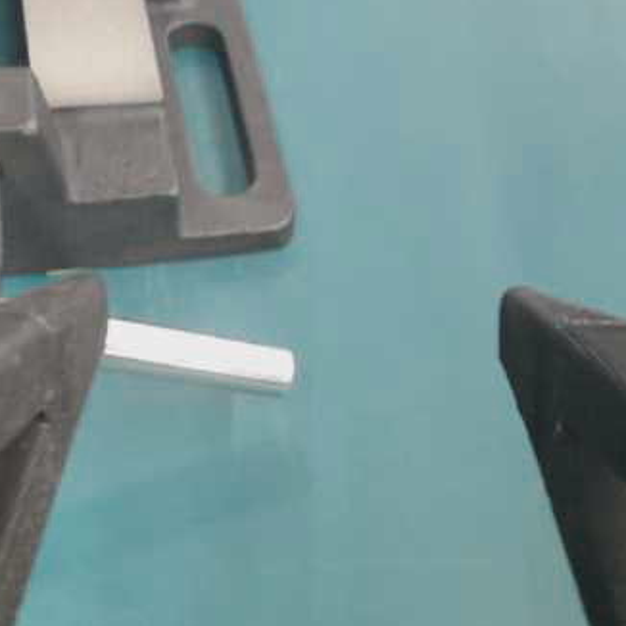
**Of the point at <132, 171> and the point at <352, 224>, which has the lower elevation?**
The point at <352, 224>

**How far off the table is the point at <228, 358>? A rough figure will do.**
3 cm

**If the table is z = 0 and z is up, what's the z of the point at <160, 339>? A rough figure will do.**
4 cm

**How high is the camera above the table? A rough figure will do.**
27 cm

